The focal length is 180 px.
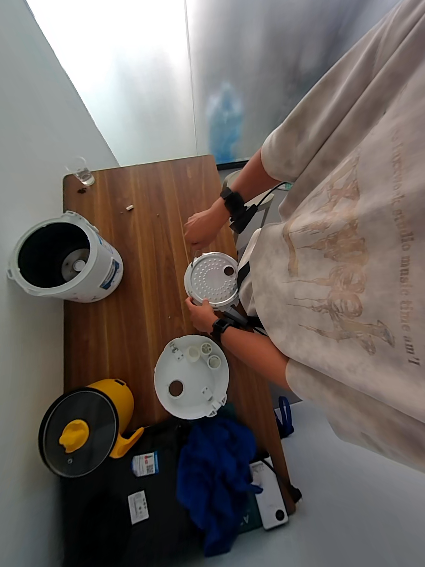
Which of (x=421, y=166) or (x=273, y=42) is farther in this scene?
(x=273, y=42)

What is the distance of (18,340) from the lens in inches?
20.73

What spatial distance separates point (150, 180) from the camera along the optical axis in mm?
732

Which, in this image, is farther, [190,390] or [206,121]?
[206,121]

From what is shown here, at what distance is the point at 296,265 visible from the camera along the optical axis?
28.5 cm

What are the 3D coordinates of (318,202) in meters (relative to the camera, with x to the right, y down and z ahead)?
(0.146, -0.112, 0.253)

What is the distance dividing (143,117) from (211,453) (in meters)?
1.758

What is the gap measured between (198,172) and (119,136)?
995 millimetres

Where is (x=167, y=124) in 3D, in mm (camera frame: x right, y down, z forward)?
(-317, -1114, 1282)

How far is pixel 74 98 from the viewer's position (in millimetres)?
1068

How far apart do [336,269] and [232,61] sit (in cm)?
140.6

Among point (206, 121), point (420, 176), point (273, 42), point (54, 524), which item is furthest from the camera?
point (206, 121)

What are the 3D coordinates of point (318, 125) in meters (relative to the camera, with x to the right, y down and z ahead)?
(0.147, -0.219, 0.253)

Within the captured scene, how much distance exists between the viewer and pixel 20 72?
87.1cm

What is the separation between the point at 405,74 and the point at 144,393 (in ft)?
2.452

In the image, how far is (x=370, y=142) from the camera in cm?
18.6

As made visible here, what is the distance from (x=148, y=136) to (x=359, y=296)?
167.4 cm

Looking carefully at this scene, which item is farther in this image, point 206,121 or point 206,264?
point 206,121

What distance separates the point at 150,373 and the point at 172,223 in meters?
0.513

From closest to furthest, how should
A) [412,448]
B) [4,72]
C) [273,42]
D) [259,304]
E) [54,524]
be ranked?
[412,448] < [259,304] < [54,524] < [4,72] < [273,42]

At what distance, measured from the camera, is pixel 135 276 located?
0.633 metres

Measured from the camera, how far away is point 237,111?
122.8cm

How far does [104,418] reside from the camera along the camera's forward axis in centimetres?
50.3
